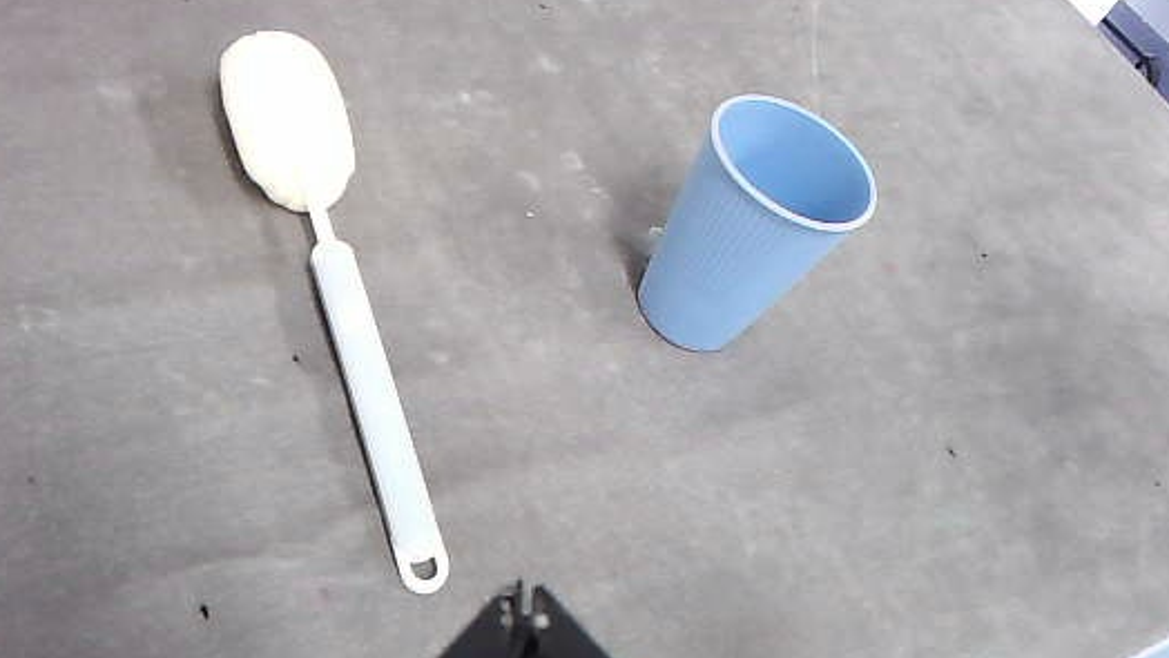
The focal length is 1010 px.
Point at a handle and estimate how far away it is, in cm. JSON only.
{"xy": [420, 549], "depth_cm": 39.5}
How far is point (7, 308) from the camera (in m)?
0.401
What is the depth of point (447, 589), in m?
0.398
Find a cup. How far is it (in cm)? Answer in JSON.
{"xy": [741, 235], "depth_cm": 42.2}
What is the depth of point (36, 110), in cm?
46.1
